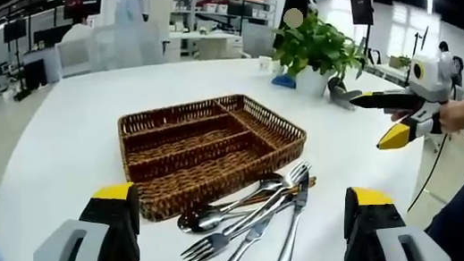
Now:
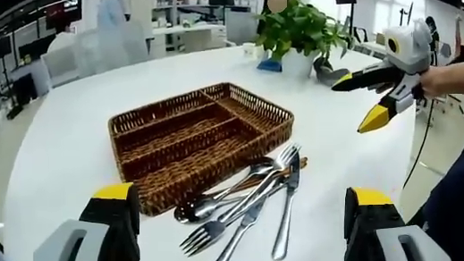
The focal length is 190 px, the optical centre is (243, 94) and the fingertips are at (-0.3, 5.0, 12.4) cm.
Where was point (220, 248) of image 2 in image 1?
out of view
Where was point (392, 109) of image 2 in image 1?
[412, 132]
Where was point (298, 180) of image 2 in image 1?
[306, 199]
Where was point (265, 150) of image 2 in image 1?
[276, 166]
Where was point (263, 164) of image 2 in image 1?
[272, 180]
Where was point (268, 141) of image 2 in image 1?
[279, 158]
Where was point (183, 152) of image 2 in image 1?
[193, 160]
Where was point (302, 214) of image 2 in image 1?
[307, 233]
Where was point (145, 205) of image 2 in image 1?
[149, 210]
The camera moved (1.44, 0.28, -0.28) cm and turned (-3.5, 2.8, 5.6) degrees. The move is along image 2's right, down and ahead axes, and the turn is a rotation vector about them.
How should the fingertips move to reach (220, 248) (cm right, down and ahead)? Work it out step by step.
Match in image 1: out of view, so can't triangulate
Estimated depth ≈ 18.0 cm
Right of the camera ≈ -2.9 cm
Down from the camera ≈ 19.6 cm
Offset = (right, down, depth) - fingertips = (-2.9, 19.6, 18.0) - (-0.3, 5.0, 12.4) = (-2.6, 14.6, 5.6) cm
Between the fingers? no
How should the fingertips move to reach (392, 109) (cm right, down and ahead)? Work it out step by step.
Match in image 1: (412, 132)
Lens distortion: too large to triangulate
Estimated depth ≈ 21.8 cm
Right of the camera ≈ 22.4 cm
Down from the camera ≈ 2.2 cm
Offset = (right, down, depth) - fingertips = (22.4, 2.2, 21.8) - (-0.3, 5.0, 12.4) = (22.7, -2.8, 9.4) cm
Between the fingers? no
